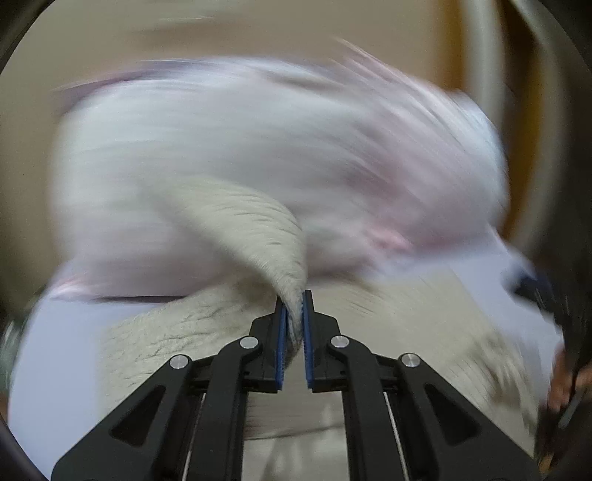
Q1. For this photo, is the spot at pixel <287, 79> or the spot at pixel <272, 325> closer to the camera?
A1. spot at pixel <272, 325>

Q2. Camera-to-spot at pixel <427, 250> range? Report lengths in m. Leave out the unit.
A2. 0.403

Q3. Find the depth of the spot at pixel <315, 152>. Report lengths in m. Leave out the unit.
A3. 0.271

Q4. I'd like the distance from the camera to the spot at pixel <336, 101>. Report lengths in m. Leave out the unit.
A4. 0.271

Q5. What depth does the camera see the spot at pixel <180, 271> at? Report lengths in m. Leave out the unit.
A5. 0.257

